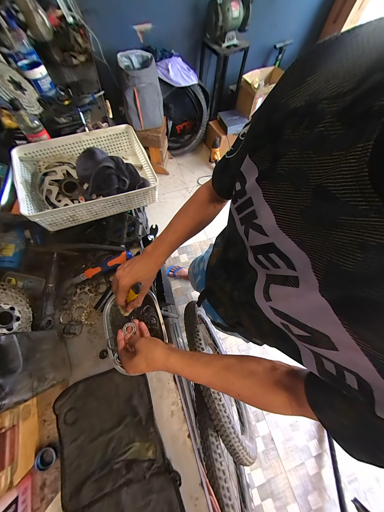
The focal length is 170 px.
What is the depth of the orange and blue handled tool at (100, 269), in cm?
52.7
